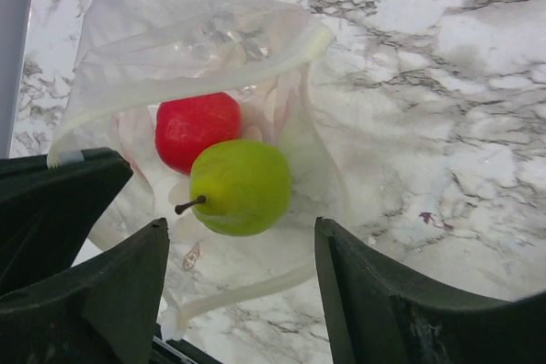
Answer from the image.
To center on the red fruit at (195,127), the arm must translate left.
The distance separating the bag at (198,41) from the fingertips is 10.2 in.
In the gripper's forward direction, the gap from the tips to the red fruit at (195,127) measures 5.0 in.
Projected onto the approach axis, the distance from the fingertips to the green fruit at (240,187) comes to 2.4 in.
